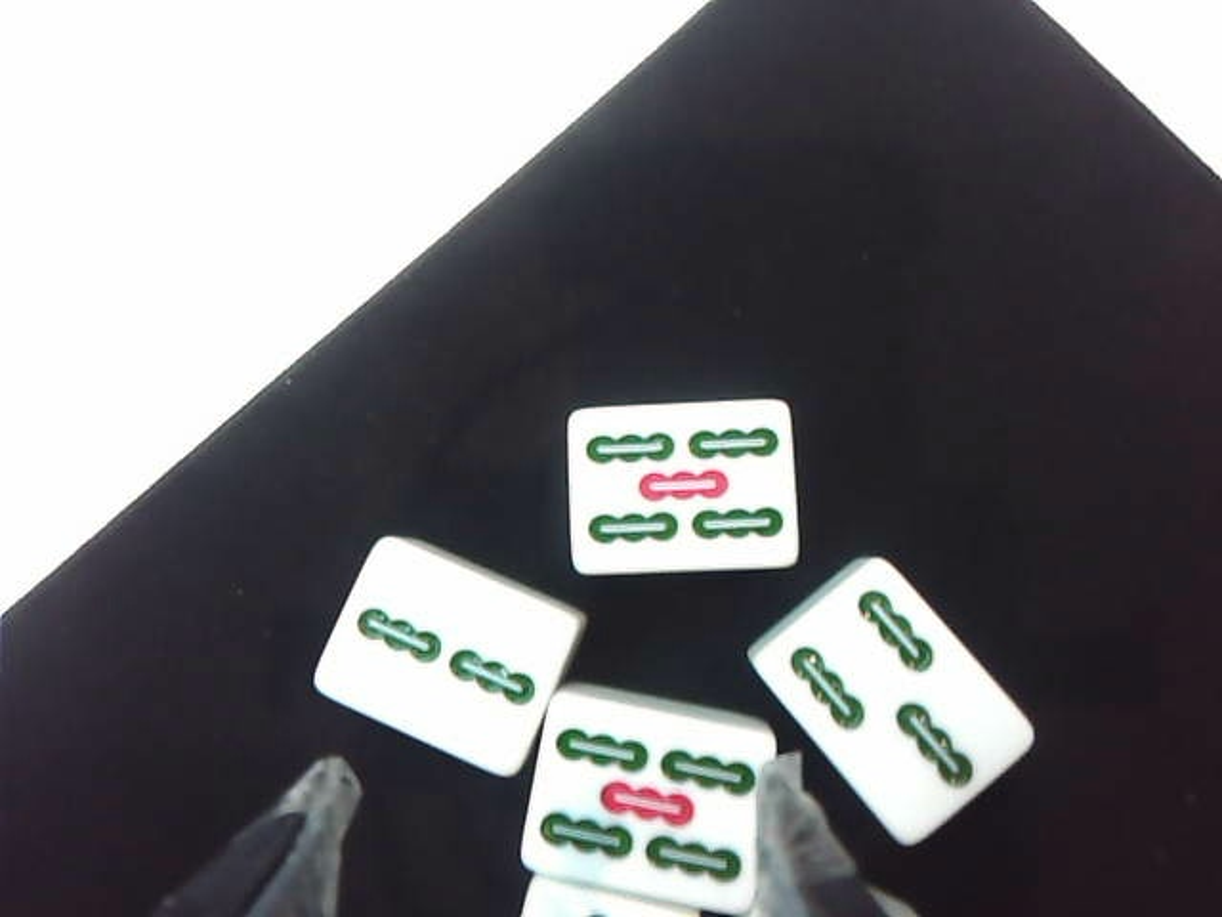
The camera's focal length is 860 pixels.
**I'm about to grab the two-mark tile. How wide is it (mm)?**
44

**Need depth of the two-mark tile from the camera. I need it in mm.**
167

